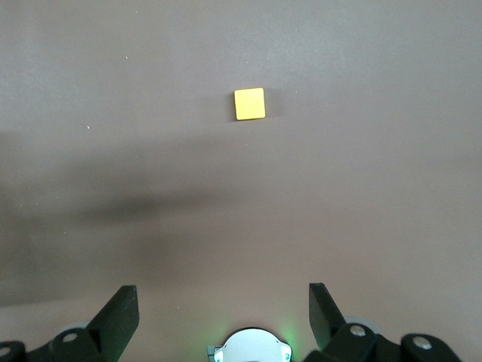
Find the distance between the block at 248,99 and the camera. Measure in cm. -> 50
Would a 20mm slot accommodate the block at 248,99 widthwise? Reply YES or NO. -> NO
